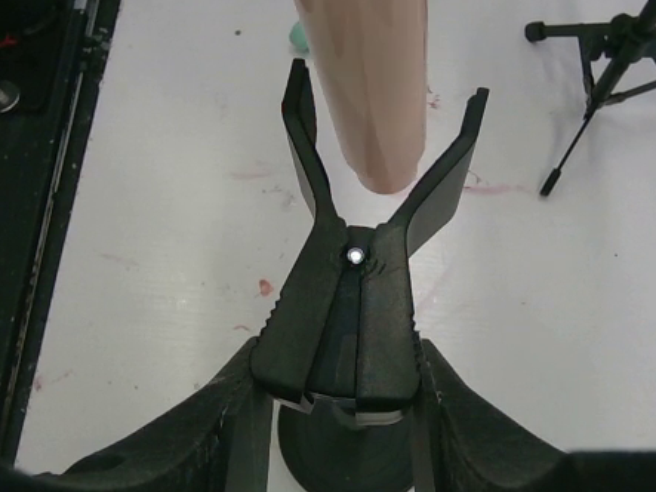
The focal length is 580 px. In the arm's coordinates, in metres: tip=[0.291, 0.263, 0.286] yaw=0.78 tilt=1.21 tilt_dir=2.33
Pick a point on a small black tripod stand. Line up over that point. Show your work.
Small black tripod stand: pixel (633, 39)
Going straight down, the gripper lands at: (344, 352)
Gap right in the image ≈ 0.199 m
Gap up in the image ≈ 0.254 m
Image right, in the arm's axes = (cos(yaw), sin(yaw)) = (cos(0.78), sin(0.78)) = (0.711, 0.703)
Image up, in the arm's axes = (-sin(yaw), cos(yaw)) = (-0.703, 0.711)
Move = gap right × image right + gap up × image up = 0.199 × (0.711, 0.703) + 0.254 × (-0.703, 0.711) = (-0.037, 0.320) m
Goal = tip + move = (0.291, 0.263) + (-0.037, 0.320) = (0.254, 0.583) m
Length of the move = √((-0.037)² + 0.320²) = 0.322 m
Lined up before the move (within 0.02 m)? 0.322 ≥ 0.02, so no
